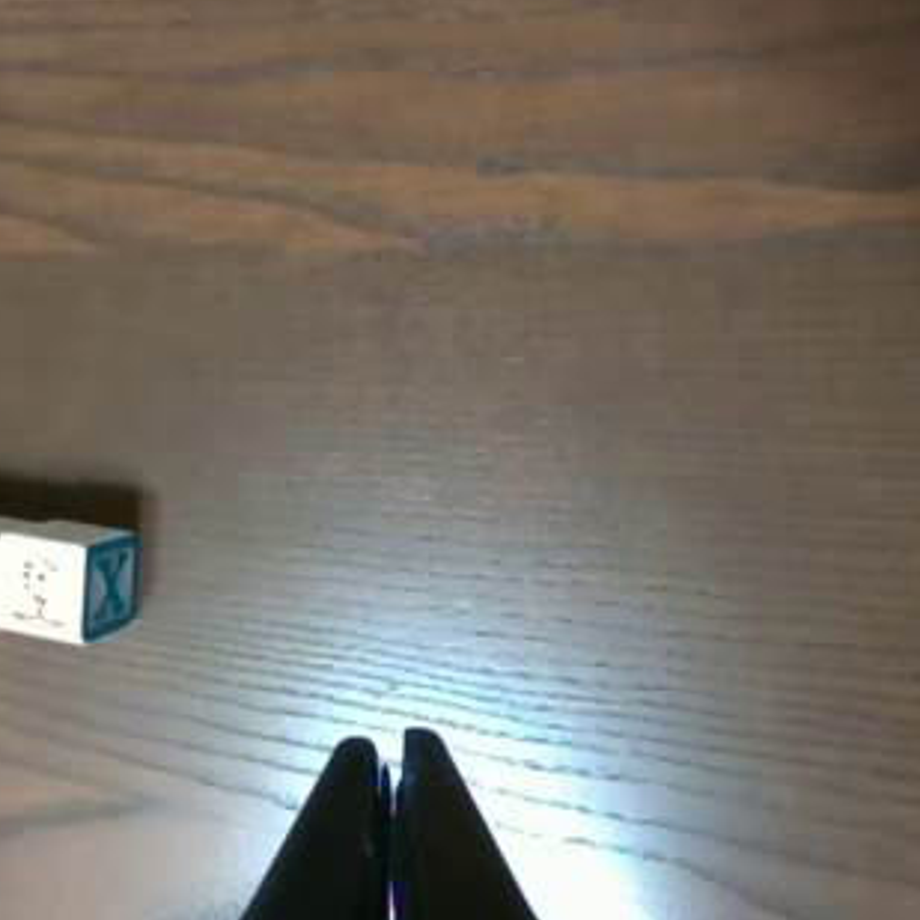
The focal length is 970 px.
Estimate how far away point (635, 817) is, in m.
0.267
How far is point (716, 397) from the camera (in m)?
0.253
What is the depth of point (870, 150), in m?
0.238
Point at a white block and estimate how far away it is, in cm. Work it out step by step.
Position in the image: (66, 558)
Opposite edges: (10, 582), (135, 582)
Apparent span = 135 - 10 = 125 px
Real span: about 3.7 cm
Depth = focal length * real span / apparent span = 970 * 3.7 / 125 = 28.7 cm
